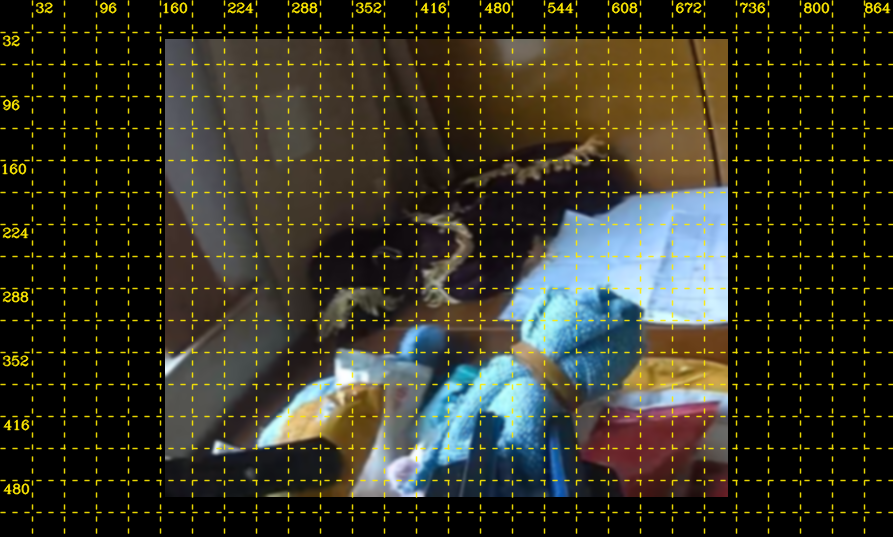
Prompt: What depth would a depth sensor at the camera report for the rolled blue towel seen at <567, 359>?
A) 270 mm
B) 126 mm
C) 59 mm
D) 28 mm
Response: B)

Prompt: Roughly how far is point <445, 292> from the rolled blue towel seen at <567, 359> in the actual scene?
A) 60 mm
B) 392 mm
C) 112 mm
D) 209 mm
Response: B)

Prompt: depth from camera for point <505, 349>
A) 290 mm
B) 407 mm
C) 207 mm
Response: B)

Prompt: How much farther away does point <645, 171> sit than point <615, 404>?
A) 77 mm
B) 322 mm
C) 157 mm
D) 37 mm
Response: B)

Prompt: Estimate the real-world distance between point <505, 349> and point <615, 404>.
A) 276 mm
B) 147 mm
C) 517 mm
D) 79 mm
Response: B)

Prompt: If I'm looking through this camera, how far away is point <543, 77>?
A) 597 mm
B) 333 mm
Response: A)

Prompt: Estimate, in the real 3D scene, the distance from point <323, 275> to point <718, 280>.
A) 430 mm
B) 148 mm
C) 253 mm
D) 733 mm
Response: A)

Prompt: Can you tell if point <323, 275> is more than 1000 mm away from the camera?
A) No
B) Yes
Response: A)

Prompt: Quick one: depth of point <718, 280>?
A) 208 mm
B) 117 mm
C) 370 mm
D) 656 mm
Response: C)

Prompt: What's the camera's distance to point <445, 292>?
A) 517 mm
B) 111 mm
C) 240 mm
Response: A)

